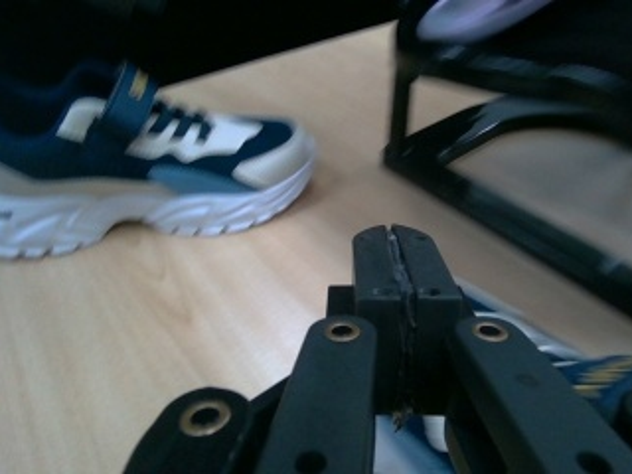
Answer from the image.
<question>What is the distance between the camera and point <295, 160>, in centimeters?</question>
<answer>Point <295, 160> sits 29 centimeters from the camera.</answer>
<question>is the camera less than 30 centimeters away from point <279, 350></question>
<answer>yes</answer>
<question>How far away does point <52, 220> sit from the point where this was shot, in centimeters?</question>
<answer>The camera is separated from point <52, 220> by 28 centimeters.</answer>
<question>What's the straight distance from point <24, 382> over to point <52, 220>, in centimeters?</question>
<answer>Measured point to point, point <24, 382> and point <52, 220> are 10 centimeters apart.</answer>
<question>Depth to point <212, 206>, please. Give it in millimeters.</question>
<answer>The camera is separated from point <212, 206> by 282 millimeters.</answer>
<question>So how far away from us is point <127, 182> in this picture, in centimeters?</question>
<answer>The camera is separated from point <127, 182> by 27 centimeters.</answer>
